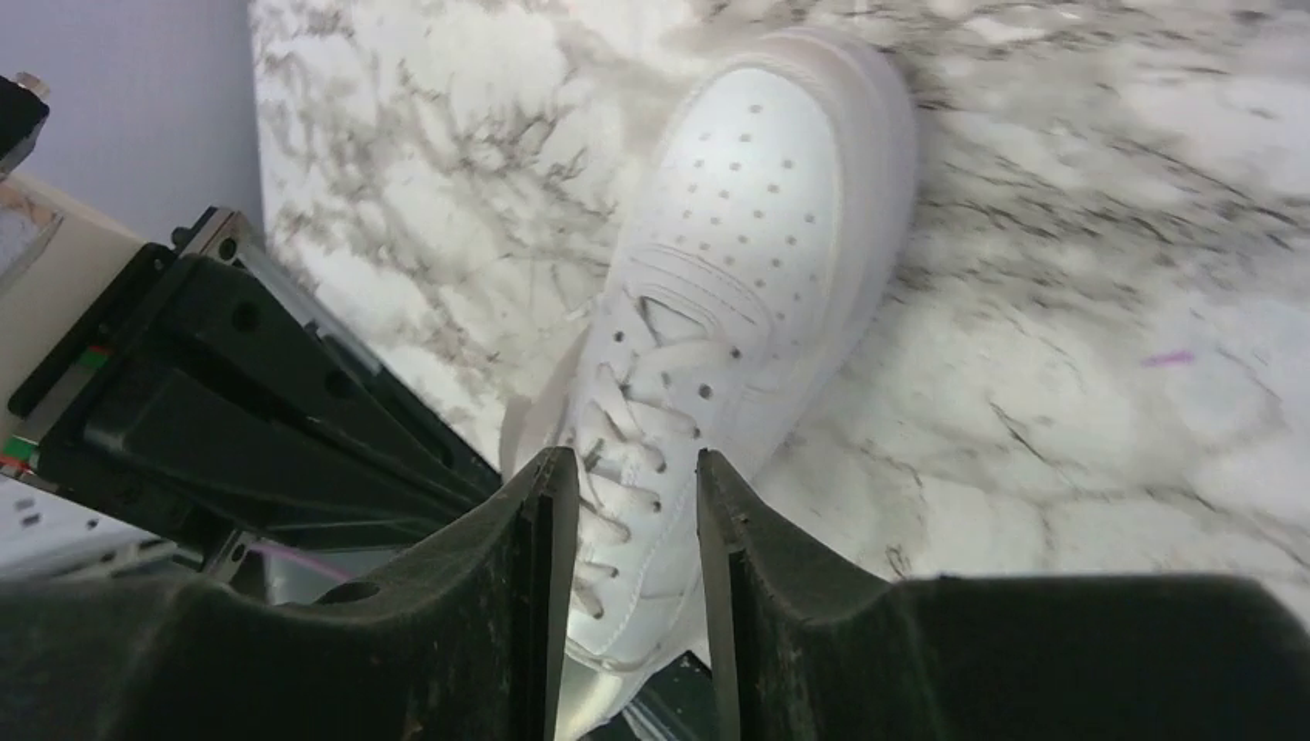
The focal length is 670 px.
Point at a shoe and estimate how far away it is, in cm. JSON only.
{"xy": [762, 240], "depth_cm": 19.2}
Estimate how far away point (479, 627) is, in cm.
6.8
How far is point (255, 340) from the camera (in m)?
0.171
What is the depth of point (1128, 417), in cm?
19.0
